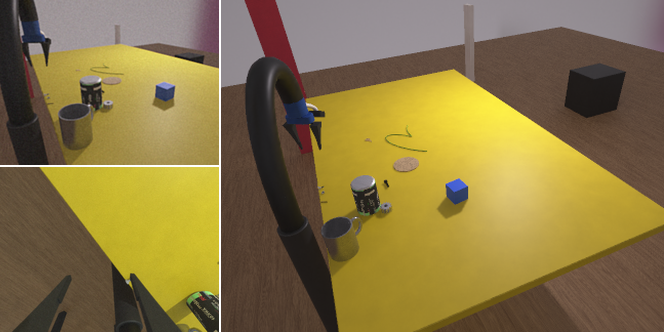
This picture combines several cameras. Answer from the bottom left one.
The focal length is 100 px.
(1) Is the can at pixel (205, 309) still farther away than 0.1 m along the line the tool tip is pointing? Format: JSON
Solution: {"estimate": false}
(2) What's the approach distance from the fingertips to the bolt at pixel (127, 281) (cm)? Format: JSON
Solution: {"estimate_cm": 9.1}
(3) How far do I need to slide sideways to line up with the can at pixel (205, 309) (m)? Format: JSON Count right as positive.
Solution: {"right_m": 0.247}
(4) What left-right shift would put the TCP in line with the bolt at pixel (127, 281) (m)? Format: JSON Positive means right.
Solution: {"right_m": 0.058}
